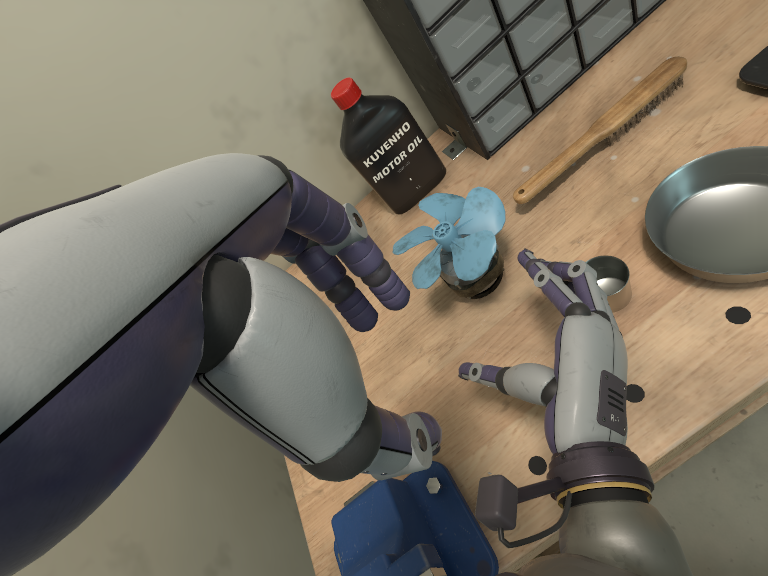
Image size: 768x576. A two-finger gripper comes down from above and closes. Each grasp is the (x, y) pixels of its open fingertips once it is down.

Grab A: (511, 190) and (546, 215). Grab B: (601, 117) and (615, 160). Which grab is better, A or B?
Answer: B

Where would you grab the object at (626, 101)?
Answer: [[583, 131], [625, 152]]

